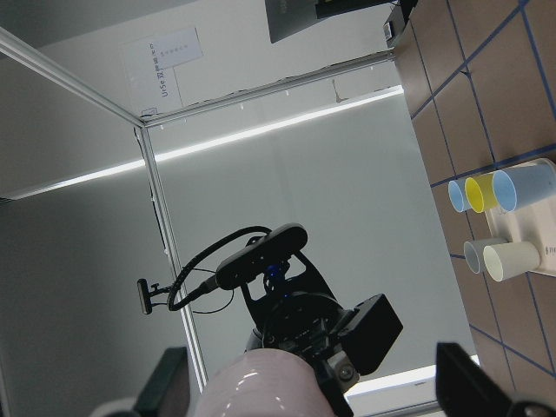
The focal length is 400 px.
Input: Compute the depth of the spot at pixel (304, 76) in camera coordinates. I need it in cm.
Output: 147.7
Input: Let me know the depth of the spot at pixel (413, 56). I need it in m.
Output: 1.193
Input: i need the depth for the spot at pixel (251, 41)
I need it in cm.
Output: 278.8
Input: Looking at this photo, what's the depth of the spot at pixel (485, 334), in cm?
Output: 121.0
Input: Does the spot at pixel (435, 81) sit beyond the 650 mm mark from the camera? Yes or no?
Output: Yes.
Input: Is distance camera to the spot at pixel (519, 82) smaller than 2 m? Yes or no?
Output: Yes.
